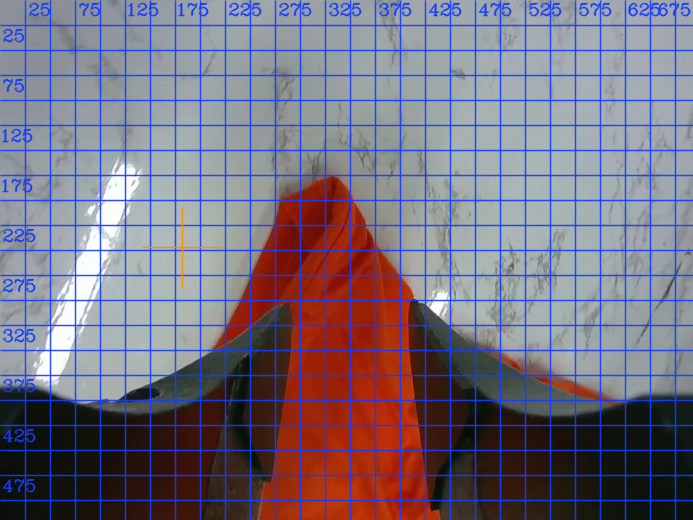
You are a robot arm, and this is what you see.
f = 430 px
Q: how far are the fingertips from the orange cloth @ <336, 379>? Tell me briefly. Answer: Right now, the orange cloth @ <336, 379> is 14.5 cm from the gripper tips.
